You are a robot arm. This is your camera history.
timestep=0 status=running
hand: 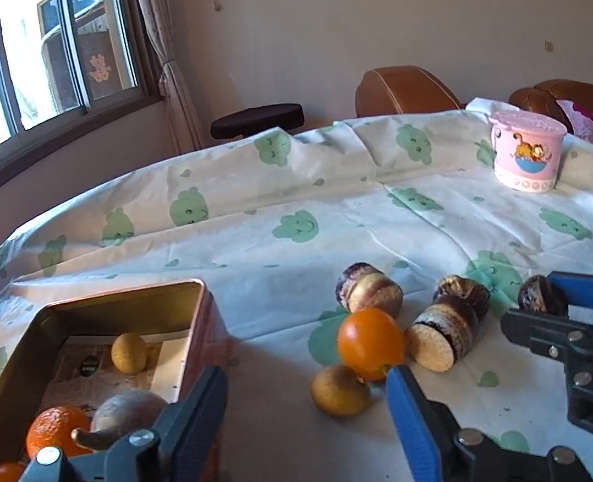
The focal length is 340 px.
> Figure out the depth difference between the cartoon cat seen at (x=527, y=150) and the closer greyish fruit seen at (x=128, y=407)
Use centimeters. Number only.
18.6
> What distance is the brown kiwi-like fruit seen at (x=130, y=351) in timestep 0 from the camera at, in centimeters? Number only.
18.2
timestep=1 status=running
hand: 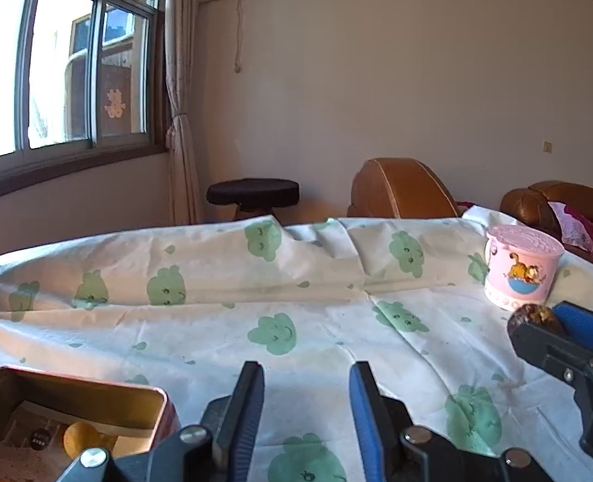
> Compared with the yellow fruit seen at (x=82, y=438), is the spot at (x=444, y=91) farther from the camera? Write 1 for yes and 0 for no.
1
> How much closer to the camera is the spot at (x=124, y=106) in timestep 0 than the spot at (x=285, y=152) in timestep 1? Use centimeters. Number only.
76.3
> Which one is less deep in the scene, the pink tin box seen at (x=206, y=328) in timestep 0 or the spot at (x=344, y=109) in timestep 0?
pink tin box seen at (x=206, y=328) in timestep 0
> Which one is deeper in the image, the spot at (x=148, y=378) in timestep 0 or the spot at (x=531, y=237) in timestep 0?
spot at (x=531, y=237) in timestep 0
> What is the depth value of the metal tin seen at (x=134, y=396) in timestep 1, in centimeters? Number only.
16.1
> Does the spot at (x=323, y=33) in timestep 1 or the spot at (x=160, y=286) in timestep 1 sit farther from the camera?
spot at (x=323, y=33) in timestep 1
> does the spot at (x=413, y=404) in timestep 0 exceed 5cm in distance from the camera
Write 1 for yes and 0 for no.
1
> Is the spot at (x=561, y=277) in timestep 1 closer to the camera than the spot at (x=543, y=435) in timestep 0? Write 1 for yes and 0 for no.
0
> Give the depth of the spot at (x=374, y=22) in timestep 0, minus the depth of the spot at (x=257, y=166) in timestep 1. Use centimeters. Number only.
-51.5
